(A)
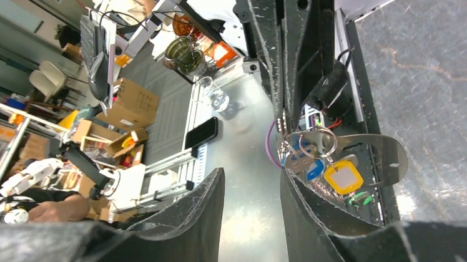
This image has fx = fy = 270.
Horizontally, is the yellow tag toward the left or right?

right

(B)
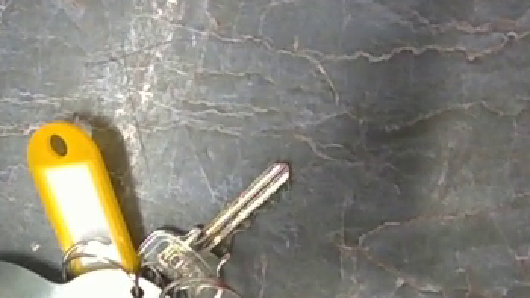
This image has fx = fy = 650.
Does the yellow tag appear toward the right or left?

left

